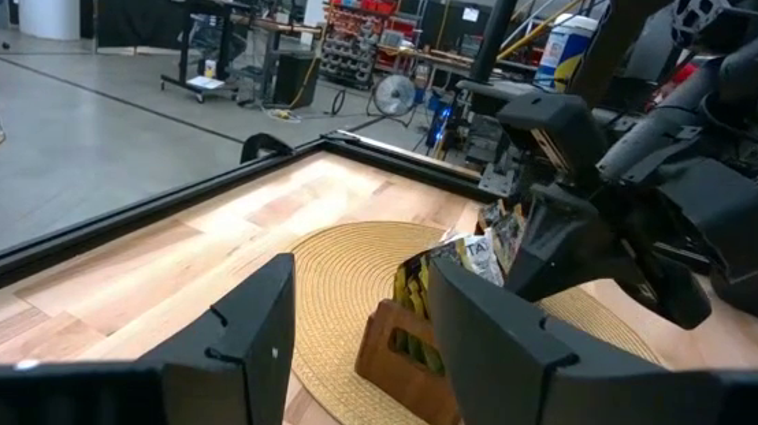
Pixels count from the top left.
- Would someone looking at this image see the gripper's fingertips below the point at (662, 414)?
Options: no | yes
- no
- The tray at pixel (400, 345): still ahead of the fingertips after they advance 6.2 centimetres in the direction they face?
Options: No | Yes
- Yes
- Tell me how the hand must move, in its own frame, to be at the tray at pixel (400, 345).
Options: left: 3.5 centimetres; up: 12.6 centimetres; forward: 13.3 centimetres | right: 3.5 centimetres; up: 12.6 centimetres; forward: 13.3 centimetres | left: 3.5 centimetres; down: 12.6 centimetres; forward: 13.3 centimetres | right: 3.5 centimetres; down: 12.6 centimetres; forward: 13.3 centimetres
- right: 3.5 centimetres; down: 12.6 centimetres; forward: 13.3 centimetres
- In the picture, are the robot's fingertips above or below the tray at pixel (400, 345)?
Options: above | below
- above
